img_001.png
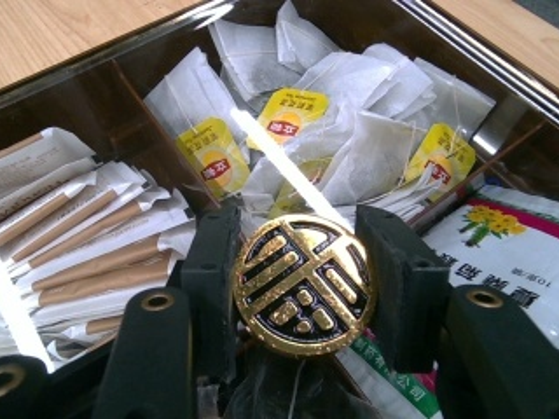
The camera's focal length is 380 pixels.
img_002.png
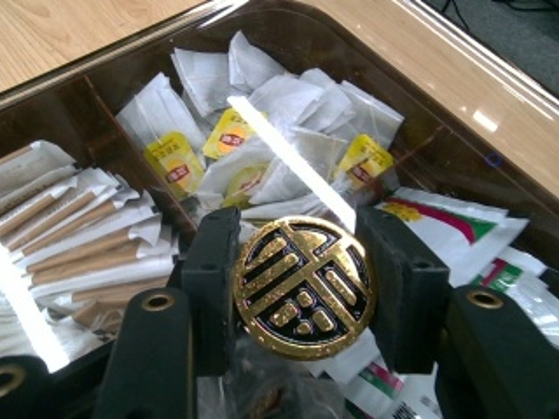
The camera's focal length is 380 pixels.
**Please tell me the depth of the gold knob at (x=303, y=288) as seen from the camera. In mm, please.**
roughly 84 mm

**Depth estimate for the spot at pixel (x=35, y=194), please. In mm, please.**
roughly 175 mm

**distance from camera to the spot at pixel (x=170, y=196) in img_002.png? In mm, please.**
roughly 166 mm

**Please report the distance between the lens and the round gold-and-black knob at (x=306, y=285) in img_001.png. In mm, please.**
roughly 81 mm

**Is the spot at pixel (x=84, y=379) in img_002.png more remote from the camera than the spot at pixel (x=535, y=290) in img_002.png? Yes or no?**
no

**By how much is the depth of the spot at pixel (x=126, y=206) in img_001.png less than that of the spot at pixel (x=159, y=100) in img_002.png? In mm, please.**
48 mm

